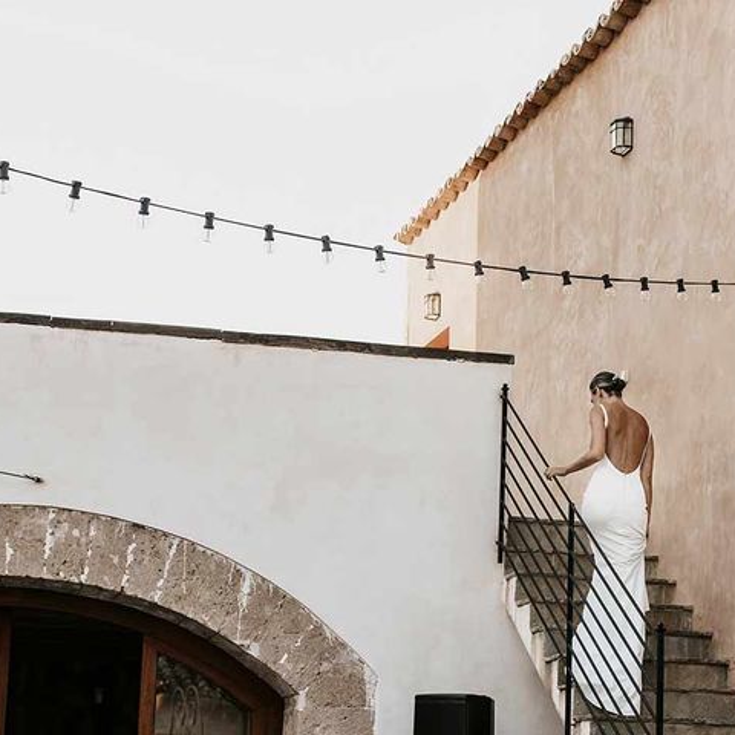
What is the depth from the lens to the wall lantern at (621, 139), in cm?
963.3
